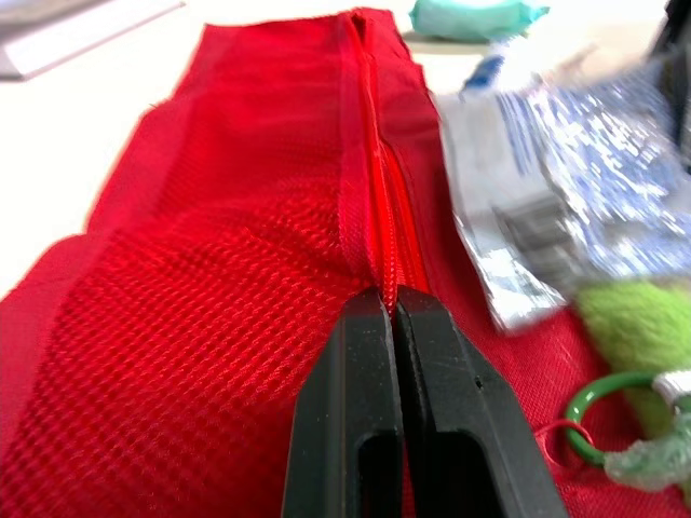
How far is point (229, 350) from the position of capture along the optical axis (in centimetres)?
10.1

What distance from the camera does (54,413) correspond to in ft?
0.318

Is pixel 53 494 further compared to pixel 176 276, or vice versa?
pixel 176 276

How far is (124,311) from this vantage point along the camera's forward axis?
0.114 meters

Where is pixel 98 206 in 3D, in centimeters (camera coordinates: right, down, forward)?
(-10.4, -2.3, 17.6)

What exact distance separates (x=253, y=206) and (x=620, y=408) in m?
0.108

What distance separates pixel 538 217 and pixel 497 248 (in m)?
0.013

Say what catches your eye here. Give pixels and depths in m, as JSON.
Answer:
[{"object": "zipper", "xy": [378, 205], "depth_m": 0.112}]

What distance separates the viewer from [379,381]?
6.3 centimetres

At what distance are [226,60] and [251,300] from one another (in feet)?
0.697

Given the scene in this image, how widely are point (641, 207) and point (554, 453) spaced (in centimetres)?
7.5

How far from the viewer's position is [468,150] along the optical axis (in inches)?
4.86

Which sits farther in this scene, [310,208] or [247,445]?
[310,208]

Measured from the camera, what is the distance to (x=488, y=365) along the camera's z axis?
6.7 centimetres

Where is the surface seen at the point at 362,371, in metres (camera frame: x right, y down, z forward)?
(0.002, 0.017, 0.065)

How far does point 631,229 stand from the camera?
11.5cm

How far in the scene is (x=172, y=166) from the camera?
18.1 cm
